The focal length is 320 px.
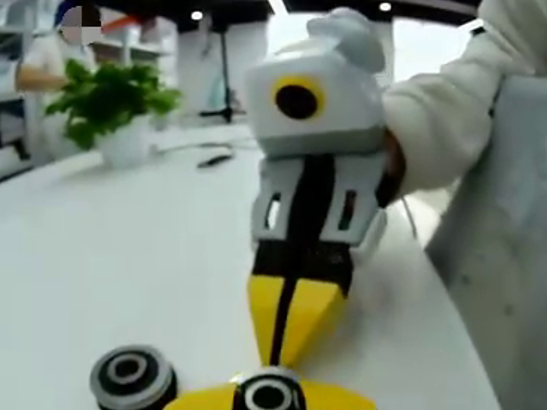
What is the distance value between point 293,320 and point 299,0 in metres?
5.675

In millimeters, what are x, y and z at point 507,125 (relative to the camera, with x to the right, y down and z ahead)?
(210, -78, 222)

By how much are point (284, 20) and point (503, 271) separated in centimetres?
561.3

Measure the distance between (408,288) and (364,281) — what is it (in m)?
0.034

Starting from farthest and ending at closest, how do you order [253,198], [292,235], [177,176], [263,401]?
[177,176]
[253,198]
[292,235]
[263,401]

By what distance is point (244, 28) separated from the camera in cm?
489.6

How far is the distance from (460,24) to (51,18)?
5.832 m

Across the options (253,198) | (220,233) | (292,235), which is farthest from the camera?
(253,198)

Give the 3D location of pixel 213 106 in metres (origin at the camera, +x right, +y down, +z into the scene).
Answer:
(-0.420, -0.709, 2.149)

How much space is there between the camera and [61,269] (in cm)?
24.9

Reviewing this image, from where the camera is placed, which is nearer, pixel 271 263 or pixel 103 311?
pixel 271 263

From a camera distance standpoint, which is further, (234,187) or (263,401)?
(234,187)

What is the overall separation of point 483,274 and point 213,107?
2155mm

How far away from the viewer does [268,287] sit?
0.161 metres

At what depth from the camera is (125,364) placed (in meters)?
0.125

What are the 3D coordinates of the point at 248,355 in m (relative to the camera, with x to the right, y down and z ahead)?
(-0.013, 0.083, 0.159)

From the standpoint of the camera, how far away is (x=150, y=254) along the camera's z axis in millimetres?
278

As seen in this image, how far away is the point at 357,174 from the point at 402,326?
98 mm

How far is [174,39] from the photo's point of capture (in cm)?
431.0

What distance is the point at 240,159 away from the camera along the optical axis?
2.388 ft

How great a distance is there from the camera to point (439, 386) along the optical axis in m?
0.127

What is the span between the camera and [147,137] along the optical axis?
806 mm

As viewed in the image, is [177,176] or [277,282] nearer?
[277,282]
